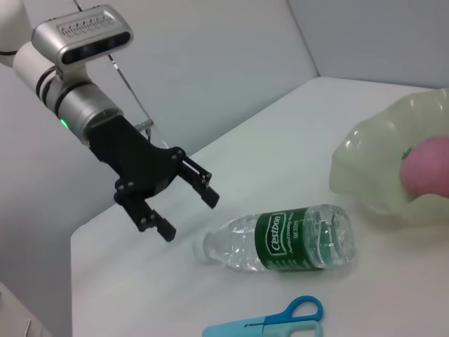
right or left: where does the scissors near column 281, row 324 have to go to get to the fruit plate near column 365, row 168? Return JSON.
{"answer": "right"}
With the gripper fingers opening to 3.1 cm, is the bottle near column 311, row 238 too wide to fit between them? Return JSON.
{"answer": true}
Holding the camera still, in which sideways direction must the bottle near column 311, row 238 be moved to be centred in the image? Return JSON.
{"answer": "left"}
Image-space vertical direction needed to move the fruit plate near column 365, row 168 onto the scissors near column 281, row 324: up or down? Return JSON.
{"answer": "down"}
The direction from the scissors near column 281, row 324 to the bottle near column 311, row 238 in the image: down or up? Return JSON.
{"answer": "up"}
